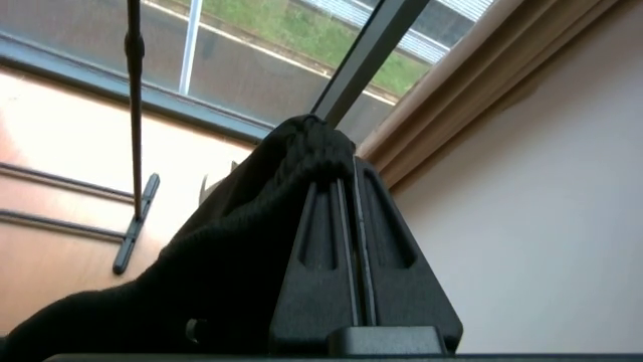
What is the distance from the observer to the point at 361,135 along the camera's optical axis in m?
1.54

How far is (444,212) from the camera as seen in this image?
4.039 feet

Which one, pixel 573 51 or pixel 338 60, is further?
pixel 338 60

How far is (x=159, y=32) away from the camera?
122.1 cm

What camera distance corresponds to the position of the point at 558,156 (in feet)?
2.92

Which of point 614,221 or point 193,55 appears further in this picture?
point 193,55

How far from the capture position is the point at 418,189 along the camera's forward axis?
1.40 meters

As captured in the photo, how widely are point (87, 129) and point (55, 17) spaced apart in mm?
416

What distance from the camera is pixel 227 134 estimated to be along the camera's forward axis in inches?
59.66

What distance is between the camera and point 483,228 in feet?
3.45

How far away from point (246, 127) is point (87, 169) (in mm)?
644

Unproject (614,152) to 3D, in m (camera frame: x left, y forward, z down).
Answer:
(-0.701, 0.768, -0.065)

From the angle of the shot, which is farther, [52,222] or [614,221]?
[52,222]

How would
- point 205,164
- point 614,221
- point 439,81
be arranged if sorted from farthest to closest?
1. point 205,164
2. point 439,81
3. point 614,221

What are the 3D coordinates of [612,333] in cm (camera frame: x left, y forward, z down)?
(-62.6, 69.0, 33.0)

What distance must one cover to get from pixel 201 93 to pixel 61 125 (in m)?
0.54

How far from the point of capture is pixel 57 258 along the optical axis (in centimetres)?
106.4

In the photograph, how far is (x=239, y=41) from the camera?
123.0 centimetres

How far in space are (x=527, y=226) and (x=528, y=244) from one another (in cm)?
5.1

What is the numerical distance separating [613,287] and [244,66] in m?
1.33

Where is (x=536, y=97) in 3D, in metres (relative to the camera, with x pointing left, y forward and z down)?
(-0.668, 1.000, -0.256)

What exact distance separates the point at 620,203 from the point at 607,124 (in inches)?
8.02

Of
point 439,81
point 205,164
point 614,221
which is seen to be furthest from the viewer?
point 205,164
